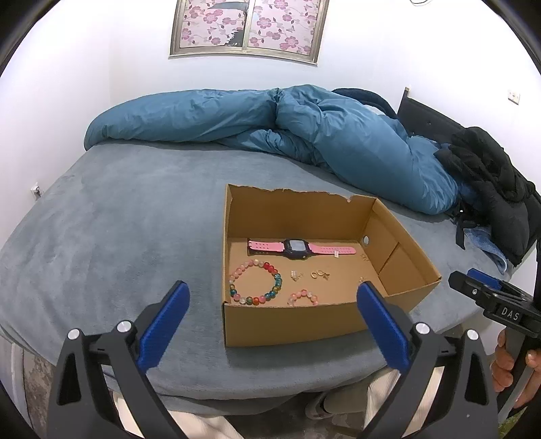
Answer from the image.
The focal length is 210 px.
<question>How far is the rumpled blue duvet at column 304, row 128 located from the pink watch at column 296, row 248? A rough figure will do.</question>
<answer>I get 42 centimetres.</answer>
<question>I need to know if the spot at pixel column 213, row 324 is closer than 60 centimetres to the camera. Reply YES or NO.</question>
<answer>YES</answer>
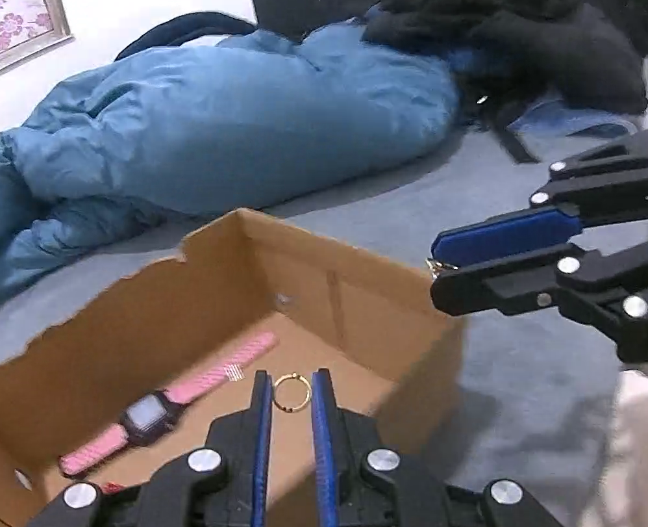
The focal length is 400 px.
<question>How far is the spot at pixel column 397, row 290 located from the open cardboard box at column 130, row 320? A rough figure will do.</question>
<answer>I get 20 centimetres.</answer>
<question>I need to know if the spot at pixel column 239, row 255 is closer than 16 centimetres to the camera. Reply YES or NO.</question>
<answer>NO</answer>
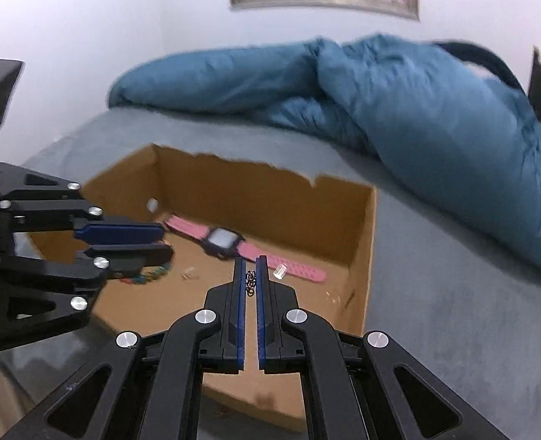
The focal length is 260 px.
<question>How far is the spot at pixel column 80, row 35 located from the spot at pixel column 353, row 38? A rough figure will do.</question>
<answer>I get 175 centimetres.</answer>
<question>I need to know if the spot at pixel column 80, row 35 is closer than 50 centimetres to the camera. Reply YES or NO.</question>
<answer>NO</answer>
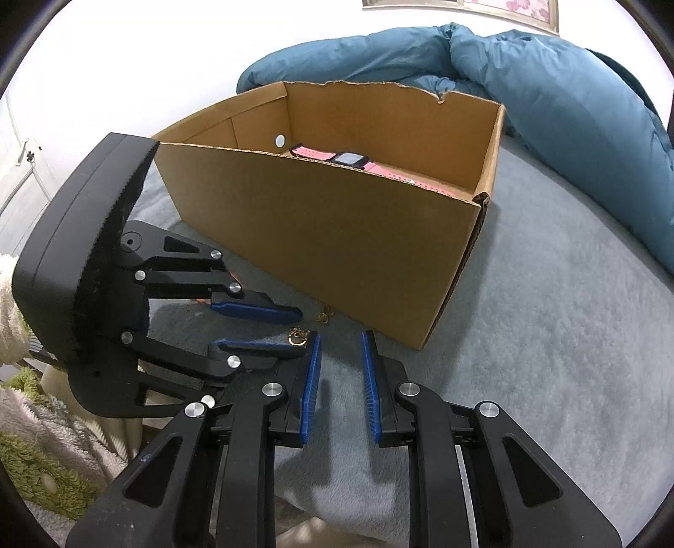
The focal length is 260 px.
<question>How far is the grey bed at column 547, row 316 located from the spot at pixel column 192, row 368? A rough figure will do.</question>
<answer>I get 24 centimetres.</answer>
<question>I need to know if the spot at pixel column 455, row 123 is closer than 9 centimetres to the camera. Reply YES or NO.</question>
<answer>NO</answer>
